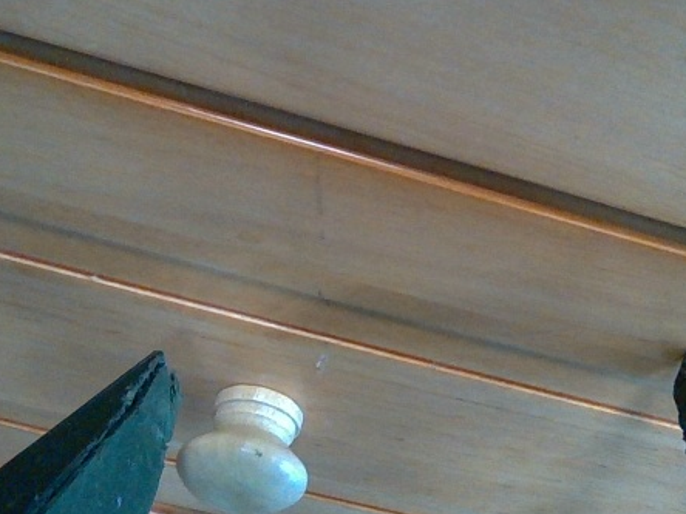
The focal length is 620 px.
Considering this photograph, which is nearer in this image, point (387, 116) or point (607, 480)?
point (387, 116)

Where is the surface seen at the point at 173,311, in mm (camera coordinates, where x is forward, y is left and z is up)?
(108, 29, -9)

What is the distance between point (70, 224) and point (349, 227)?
44 mm

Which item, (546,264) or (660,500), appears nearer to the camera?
(546,264)

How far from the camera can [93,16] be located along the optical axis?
6.5 cm

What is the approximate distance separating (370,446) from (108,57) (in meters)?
0.10

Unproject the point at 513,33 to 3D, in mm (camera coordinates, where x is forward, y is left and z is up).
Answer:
(59, -17, 22)

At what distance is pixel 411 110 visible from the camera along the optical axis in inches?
2.66

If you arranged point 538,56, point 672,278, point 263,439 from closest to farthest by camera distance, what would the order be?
point 538,56 → point 672,278 → point 263,439

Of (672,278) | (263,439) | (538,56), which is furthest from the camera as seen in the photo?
(263,439)

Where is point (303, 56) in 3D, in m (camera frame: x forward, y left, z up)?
(0.065, 0.004, 0.021)

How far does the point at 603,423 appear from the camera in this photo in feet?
0.37

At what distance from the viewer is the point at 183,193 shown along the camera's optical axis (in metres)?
0.09

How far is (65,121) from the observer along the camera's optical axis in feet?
0.26

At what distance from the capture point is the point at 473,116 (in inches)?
2.64

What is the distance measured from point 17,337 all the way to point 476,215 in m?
0.09

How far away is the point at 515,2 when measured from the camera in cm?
5.7

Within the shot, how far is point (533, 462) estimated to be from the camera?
0.13m

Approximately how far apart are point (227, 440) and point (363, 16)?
8.2cm

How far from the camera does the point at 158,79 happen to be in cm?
7.3

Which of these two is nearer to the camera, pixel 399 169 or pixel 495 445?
pixel 399 169

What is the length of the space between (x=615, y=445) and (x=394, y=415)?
4.3cm
